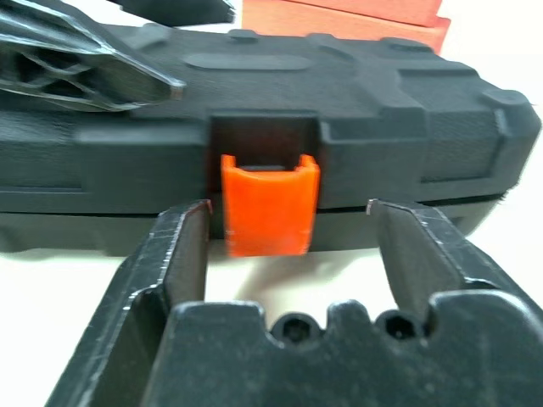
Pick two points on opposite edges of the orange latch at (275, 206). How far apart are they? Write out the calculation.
Physical span: about 3.0 cm
Edge pixels: (224, 206), (316, 206)
Span in pixels = 316 - 224 = 92 px
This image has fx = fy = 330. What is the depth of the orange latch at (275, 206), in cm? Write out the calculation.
Depth = focal length * physical span / span in pixels = 330 * 3.0 / 92 = 10.8 cm
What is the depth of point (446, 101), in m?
0.127
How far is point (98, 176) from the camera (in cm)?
10.5
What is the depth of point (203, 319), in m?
0.054
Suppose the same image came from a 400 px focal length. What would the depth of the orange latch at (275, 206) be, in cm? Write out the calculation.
Depth = focal length * physical span / span in pixels = 400 * 3.0 / 92 = 13.0 cm
